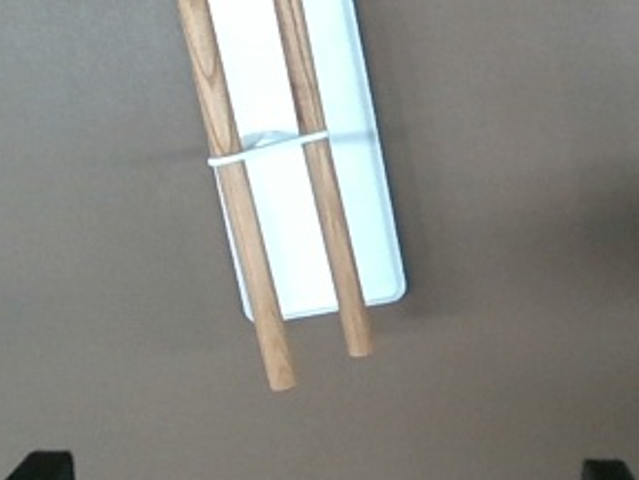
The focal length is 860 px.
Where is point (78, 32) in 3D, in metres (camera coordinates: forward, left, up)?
(0.544, 0.151, 0.131)

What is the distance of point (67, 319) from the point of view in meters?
0.587

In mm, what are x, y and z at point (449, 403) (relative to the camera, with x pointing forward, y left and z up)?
(572, -87, -108)

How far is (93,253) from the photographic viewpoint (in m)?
0.575

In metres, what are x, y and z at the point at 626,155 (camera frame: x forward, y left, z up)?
(0.524, -0.193, 0.053)

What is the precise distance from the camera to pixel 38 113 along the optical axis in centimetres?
55.8

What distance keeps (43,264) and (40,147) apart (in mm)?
78

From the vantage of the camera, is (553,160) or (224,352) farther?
(224,352)

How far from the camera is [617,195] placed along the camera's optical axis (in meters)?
0.530

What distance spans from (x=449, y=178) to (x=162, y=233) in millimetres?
190

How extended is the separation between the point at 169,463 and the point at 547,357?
0.870 feet

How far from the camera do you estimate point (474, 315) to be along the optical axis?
0.557 m

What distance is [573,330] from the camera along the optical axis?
0.552 metres

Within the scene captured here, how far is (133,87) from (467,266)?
242mm

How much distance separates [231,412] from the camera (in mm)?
589

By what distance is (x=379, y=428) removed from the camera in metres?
0.581

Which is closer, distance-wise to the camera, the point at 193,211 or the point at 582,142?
the point at 582,142

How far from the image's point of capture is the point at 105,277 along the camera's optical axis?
1.896 feet

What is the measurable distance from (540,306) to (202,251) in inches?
8.76
